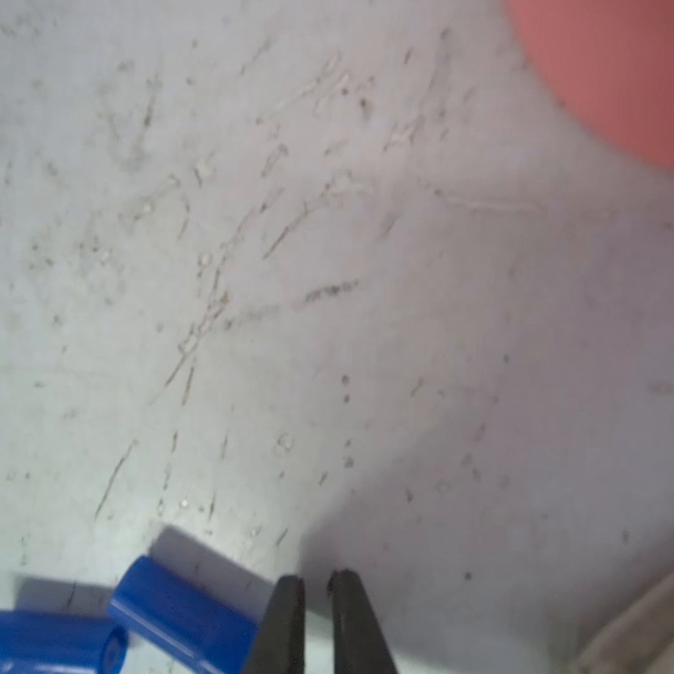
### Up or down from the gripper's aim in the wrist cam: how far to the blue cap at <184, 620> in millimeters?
Approximately 8 millimetres down.

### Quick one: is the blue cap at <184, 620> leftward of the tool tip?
Yes

